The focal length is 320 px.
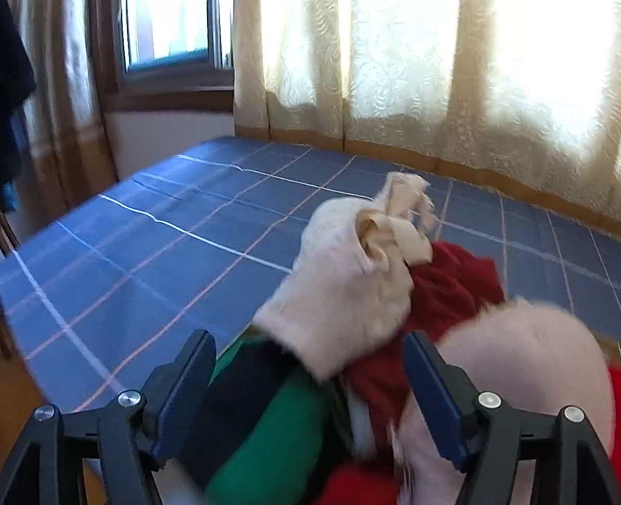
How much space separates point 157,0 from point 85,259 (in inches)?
37.73

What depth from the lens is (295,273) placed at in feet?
0.59

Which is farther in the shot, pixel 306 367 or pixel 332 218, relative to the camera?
pixel 332 218

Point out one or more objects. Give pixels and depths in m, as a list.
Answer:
- blue checked cloth [179,235]: 0.362 m

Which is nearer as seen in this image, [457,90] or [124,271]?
[124,271]

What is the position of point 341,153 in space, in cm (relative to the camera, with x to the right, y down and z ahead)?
(5.9, -18.6, 58.2)

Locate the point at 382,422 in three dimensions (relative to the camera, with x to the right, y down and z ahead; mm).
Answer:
(36, 85, 141)

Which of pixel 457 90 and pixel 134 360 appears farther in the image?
pixel 457 90

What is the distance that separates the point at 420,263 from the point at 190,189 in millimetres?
378

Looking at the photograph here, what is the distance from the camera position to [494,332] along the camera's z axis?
0.419ft

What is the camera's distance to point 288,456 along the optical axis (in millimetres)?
129

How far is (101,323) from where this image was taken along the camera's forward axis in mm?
248

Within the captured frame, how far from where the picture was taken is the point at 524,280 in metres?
0.30

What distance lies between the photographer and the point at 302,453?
0.13 metres

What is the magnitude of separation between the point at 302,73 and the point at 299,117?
0.09m

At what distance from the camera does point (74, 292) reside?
0.910 ft

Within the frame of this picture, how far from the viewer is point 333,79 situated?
19.72 inches

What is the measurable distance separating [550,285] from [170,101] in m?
0.96
